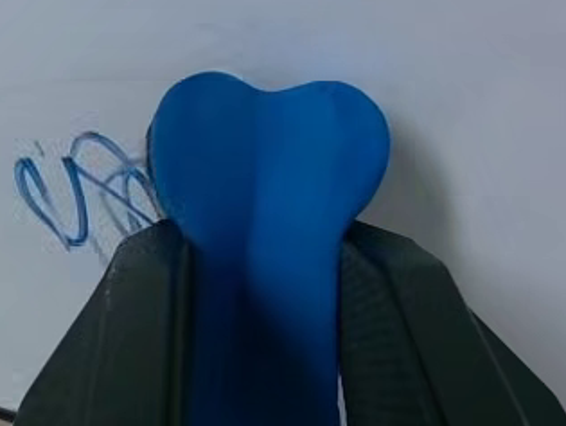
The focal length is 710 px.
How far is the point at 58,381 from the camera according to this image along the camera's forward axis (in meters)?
0.068

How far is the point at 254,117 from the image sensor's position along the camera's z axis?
0.094 meters

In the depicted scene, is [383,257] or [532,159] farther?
[532,159]

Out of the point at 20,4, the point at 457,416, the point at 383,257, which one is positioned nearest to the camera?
the point at 457,416

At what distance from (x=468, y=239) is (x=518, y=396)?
0.056 metres

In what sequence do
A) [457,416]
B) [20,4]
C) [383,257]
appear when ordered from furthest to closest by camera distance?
[20,4], [383,257], [457,416]

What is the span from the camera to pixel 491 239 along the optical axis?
12.4 cm

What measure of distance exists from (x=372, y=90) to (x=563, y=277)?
1.80 inches

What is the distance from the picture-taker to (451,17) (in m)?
0.105

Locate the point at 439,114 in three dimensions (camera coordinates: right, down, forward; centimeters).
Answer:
(2.4, -1.5, 11.4)

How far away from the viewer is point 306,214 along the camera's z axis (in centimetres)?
9.4

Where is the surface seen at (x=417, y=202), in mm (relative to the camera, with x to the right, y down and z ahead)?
(22, -2, 122)

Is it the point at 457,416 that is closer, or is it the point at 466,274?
the point at 457,416

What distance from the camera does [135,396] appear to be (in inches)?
2.53

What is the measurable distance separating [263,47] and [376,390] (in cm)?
5.7

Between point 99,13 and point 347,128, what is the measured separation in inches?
1.86

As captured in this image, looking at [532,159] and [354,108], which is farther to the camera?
[532,159]

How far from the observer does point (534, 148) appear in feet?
0.375

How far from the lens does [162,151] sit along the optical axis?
91 mm

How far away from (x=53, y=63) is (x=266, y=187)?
50mm

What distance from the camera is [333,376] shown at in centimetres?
9.7

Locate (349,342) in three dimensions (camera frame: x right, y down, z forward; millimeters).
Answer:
(8, 16, 93)
